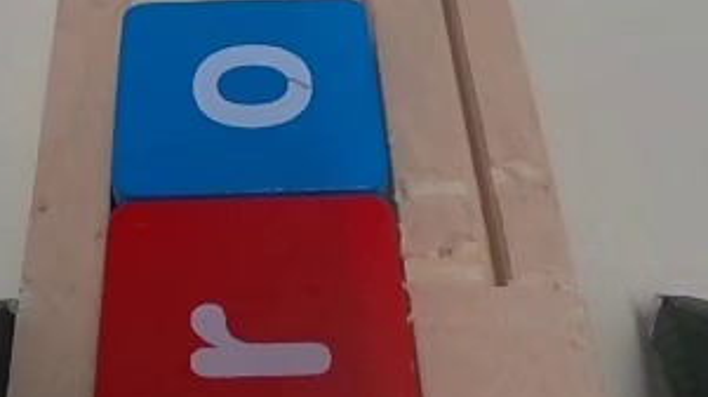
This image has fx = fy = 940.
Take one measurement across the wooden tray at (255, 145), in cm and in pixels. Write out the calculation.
True span ≈ 5.7 cm
Edge pixels: (41, 145), (542, 145)
Apparent span = 542 - 41 = 501 px
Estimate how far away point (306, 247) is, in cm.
9.2
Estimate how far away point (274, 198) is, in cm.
9.6
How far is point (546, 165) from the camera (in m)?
0.104
